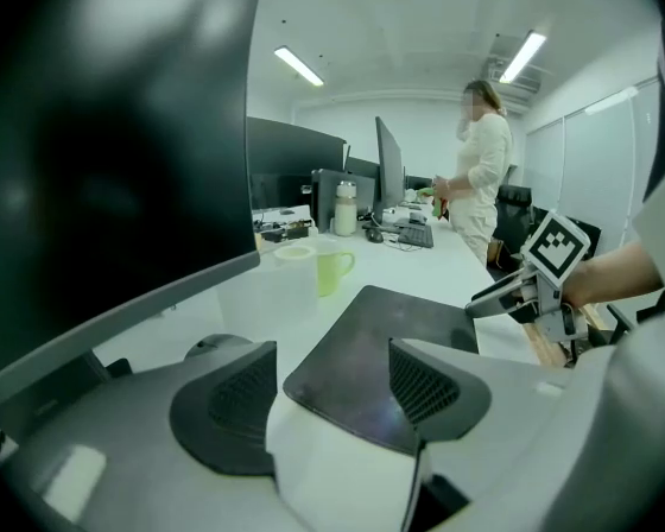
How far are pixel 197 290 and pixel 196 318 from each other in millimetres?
184

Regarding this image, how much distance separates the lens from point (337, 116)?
10.421 ft

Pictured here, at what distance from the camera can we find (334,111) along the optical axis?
315.4 centimetres

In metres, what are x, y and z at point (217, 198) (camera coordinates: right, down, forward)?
(-0.091, -0.052, 0.123)

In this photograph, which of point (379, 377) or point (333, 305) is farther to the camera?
point (333, 305)

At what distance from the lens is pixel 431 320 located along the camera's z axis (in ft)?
0.861

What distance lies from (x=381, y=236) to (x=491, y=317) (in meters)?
0.447

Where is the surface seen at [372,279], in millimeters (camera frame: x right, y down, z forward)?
(87, 31, 389)

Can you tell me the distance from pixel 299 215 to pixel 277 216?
0.141 m

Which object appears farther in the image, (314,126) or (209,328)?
(314,126)

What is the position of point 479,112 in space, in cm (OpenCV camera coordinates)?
(79.2, -81.8, 59.1)

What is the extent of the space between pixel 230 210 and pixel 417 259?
0.497 metres

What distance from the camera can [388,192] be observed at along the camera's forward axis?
0.595 meters

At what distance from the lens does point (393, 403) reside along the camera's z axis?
0.494 feet

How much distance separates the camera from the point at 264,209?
27.67 inches

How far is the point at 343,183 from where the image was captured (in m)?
0.620

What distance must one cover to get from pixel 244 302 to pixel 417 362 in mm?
204

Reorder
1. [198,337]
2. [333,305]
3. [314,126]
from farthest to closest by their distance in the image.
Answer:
1. [314,126]
2. [333,305]
3. [198,337]

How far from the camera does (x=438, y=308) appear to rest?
28.8cm

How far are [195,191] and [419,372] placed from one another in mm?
173

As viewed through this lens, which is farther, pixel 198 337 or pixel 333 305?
pixel 333 305

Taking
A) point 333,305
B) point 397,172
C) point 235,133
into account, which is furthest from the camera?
point 397,172

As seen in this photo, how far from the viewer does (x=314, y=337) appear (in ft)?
0.775
